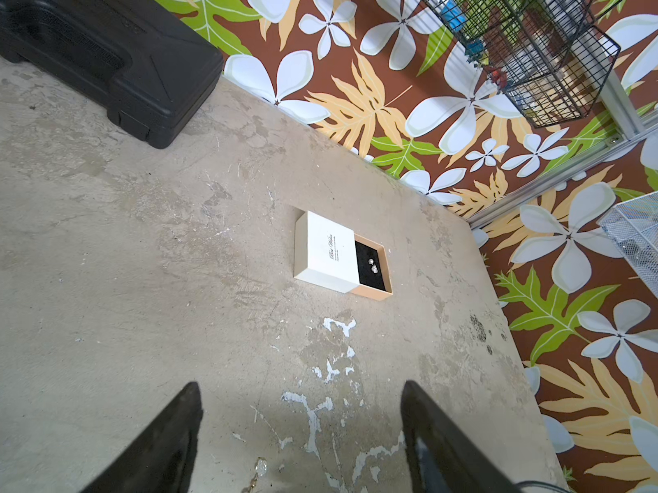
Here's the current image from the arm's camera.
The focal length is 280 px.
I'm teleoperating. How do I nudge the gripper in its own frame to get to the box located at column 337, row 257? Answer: Right 4.6 cm / down 11.1 cm / forward 28.5 cm
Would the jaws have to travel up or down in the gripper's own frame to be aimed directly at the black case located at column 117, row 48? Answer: Up
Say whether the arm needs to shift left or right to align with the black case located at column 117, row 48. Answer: Left
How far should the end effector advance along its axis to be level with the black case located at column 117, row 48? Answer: 30.6 cm
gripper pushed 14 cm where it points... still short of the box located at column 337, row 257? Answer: Yes
